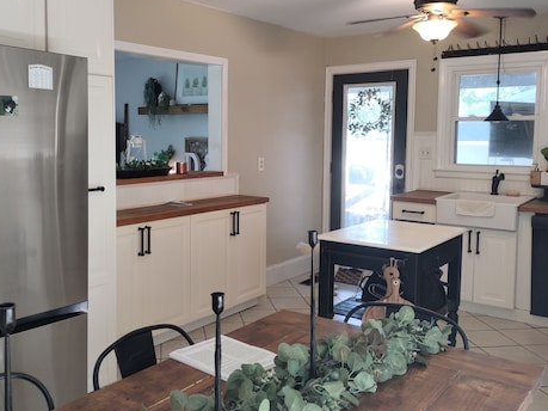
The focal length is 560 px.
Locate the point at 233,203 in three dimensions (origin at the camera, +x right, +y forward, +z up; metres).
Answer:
(-0.31, 4.31, 0.01)

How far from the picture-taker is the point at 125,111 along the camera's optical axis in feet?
23.9

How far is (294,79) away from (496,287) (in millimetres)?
2604

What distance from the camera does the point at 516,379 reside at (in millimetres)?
1690

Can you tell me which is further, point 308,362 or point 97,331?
point 97,331

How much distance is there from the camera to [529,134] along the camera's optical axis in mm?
4987

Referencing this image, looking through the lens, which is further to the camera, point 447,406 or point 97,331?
point 97,331

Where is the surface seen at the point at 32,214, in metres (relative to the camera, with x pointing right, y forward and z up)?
(-1.07, 2.42, -0.04)

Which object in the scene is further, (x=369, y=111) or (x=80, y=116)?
(x=369, y=111)

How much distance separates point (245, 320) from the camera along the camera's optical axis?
437 centimetres

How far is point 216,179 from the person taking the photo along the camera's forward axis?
4.65 m

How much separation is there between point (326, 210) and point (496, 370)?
4.35 metres

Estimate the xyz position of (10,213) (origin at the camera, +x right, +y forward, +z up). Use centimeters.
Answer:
(-112, 232, -3)

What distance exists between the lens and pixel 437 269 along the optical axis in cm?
339

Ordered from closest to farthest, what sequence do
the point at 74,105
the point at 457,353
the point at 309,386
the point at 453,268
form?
the point at 309,386
the point at 457,353
the point at 74,105
the point at 453,268

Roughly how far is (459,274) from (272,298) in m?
1.87

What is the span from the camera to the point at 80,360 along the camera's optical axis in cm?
271

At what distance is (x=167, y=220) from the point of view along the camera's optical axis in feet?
12.2

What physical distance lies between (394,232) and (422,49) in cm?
267

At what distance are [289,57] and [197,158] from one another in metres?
1.76

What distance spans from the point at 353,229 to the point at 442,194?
79.2 inches

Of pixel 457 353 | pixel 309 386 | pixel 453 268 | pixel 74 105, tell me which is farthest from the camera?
pixel 453 268

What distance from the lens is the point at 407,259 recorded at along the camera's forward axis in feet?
9.61
